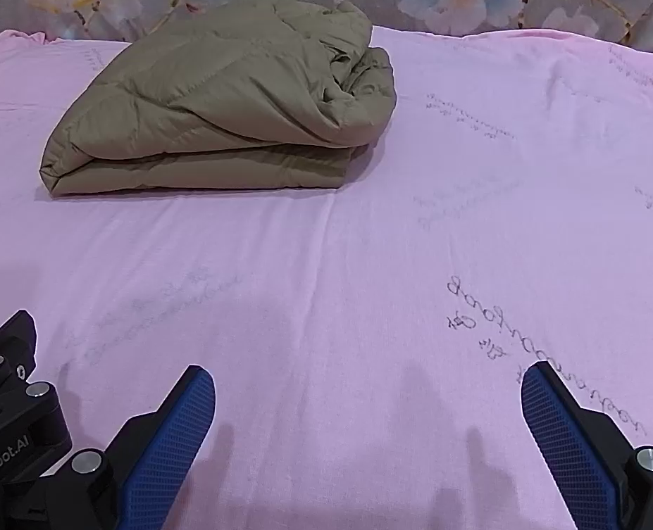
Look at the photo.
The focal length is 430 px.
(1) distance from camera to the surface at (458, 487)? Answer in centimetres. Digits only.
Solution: 13.8
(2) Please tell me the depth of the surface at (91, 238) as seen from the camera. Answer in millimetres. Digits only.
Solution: 262
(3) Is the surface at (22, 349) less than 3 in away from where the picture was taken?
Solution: No.
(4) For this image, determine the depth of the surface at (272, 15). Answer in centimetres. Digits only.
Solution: 36.3
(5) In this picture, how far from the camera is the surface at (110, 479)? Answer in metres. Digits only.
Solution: 0.070
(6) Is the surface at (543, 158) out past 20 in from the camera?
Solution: No.
